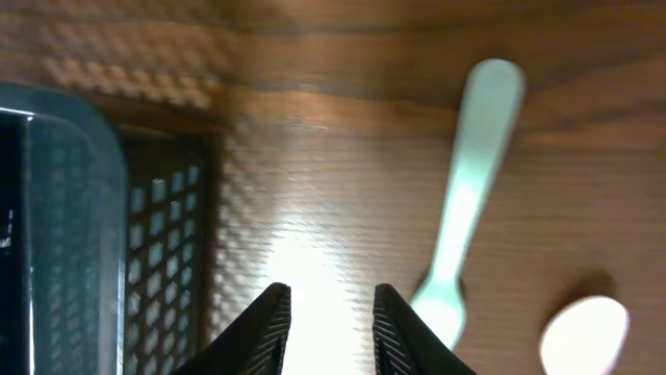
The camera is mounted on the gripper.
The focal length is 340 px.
The surface at (x=349, y=336) has a depth from the camera of 7.3 inches.
In camera coordinates, the surface at (x=40, y=132) has a depth of 6.6 inches.
Along the camera's viewing axis, the surface at (x=456, y=80) is 6.1 inches out.
The surface at (x=218, y=142) sits 6.7 inches from the camera.
The estimated depth of the surface at (x=547, y=183) from the camera is 6.3 inches.
The 3D distance between the surface at (x=547, y=183) and the surface at (x=218, y=142) comes to 6.4 inches.
The direct distance between the surface at (x=351, y=255) and the surface at (x=456, y=80) works out to 3.9 inches.
The z-distance from the camera to the surface at (x=351, y=255) is 6.9 inches.
